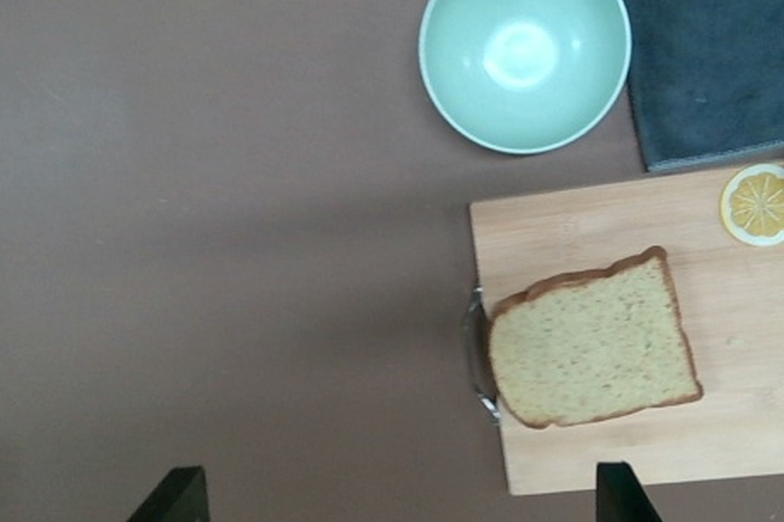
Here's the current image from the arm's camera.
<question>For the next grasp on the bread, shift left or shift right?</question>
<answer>My answer: right.</answer>
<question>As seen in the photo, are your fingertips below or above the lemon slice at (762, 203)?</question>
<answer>The fingertips appear below the lemon slice at (762, 203) in the photo.</answer>
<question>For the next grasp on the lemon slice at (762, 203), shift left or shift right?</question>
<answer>My answer: right.</answer>
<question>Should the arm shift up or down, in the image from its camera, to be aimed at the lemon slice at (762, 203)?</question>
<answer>Up, in the image.</answer>
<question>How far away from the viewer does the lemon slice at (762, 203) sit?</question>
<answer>Around 45.8 centimetres.</answer>
